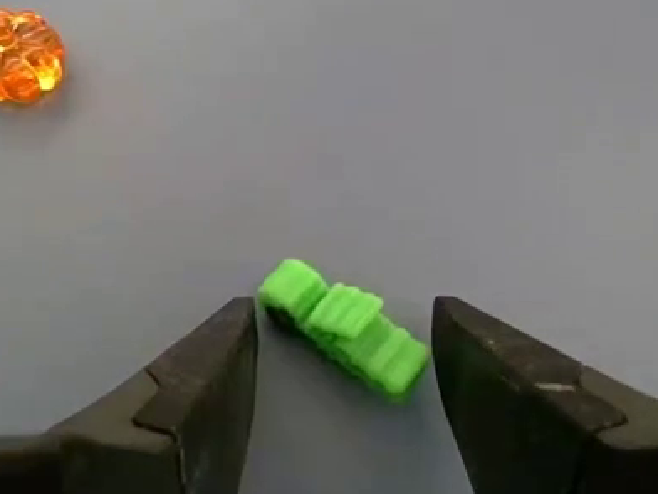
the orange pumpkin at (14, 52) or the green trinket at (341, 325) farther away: The orange pumpkin
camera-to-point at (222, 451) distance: 3.1 inches
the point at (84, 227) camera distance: 4.3 inches
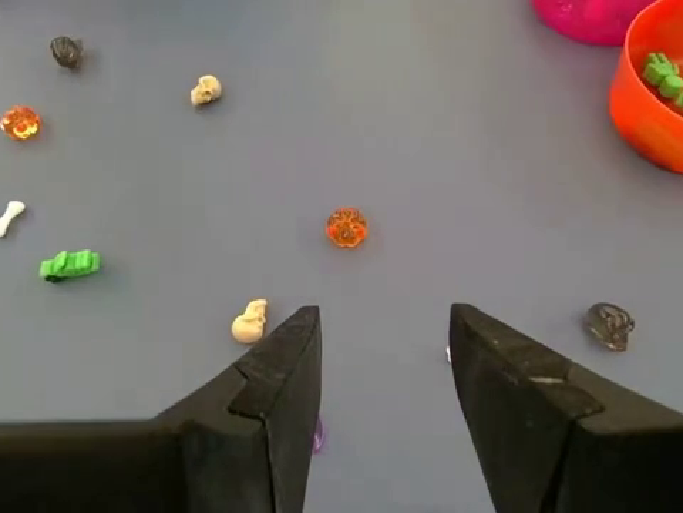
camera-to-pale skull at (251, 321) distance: 9.4 inches
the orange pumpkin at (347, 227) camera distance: 10.5 inches
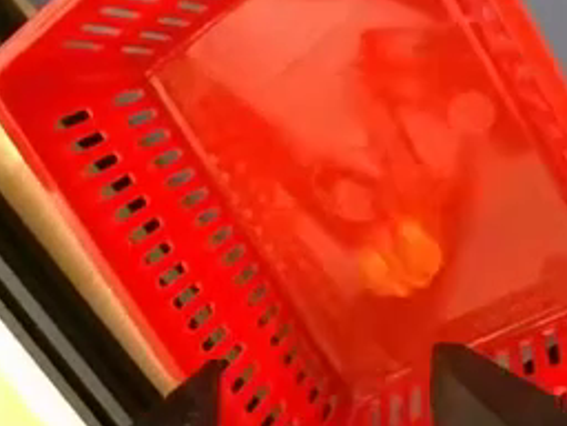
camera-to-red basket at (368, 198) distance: 8.2 inches
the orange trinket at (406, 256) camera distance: 8.3 inches
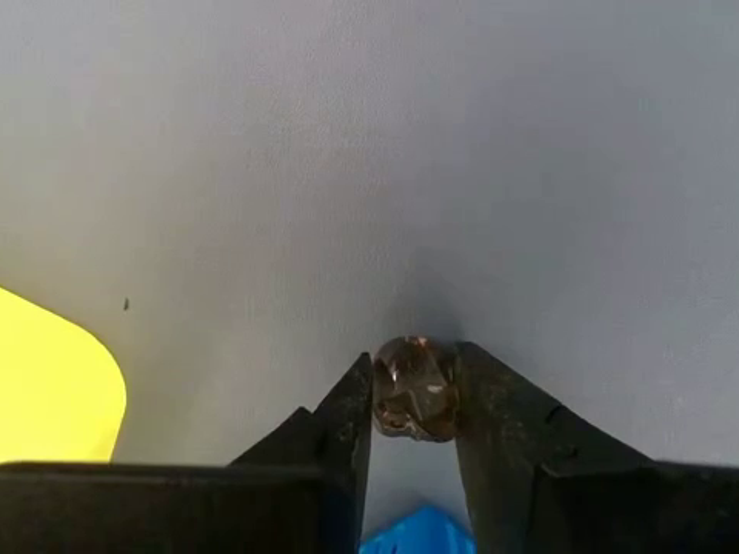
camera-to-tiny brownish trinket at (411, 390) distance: 3.9 inches
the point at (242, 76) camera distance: 3.7 inches
